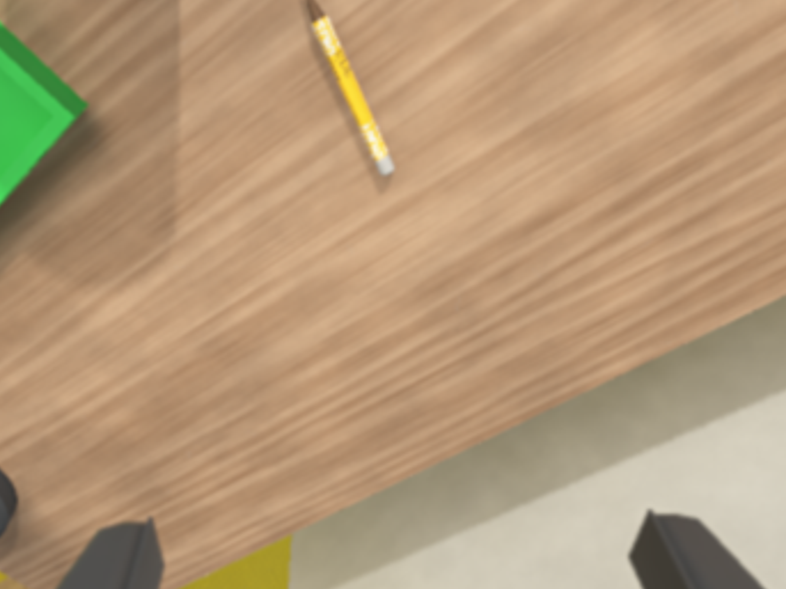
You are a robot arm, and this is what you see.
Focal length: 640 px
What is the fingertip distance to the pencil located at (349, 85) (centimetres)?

Roughly 24.8 cm

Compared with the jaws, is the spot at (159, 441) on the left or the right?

Left

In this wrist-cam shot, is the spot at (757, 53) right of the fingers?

Yes

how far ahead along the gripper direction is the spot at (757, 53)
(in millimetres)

Roughly 255 mm

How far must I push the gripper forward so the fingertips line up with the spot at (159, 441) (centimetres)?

Roughly 25.3 cm

